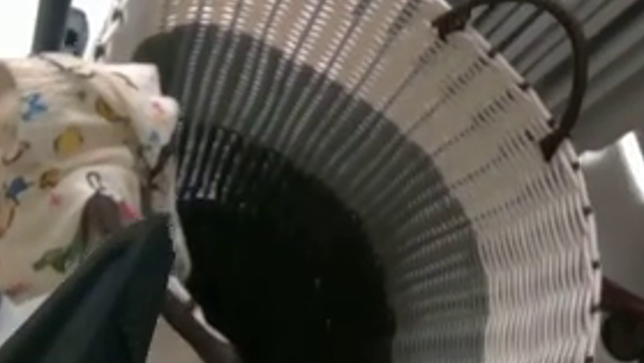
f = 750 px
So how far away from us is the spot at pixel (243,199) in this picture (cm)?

Approx. 90.1 cm

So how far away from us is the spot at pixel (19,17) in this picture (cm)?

Approx. 97.2 cm

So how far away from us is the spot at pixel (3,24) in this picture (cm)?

Approx. 96.1 cm

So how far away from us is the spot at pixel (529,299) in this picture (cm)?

Approx. 64.9 cm

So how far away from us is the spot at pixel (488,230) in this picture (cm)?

Approx. 70.3 cm

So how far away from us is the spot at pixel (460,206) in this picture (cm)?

Approx. 73.0 cm

